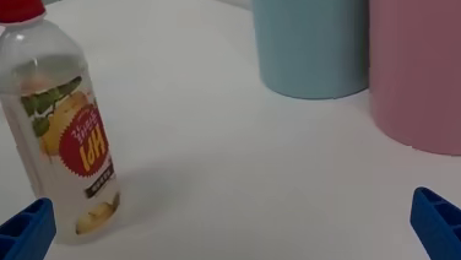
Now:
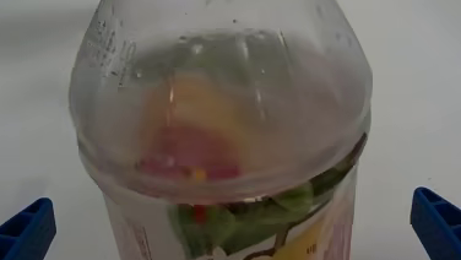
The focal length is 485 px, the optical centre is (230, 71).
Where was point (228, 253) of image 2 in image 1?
[39, 113]
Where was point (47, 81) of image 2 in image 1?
out of view
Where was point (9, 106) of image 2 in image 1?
out of view
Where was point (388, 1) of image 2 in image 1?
[208, 39]
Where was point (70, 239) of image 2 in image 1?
out of view
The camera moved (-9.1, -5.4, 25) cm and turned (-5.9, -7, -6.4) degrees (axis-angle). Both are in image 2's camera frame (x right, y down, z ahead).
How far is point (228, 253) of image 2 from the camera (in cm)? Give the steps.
Same point in image 1: (39, 113)
Lens distortion: small
Without the rotation = (39, 113) rotated by (5.9, 7, 6.4) degrees = (104, 45)
Disparity in y = 45 - 253 = -208 px
Pixels from centre = 45 - 71 = -26 px
Depth = (focal length * move down - pixels from centre * move ahead) / disparity = (485 * (-5.4) - (-26) * 25) / (-208) = (-2619 - (-650)) / (-208) = -1969 / (-208) = 9.5 cm
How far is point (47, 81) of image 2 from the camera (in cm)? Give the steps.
Same point in image 1: out of view, so can't triangulate
Estimated depth ≈ 39.3 cm
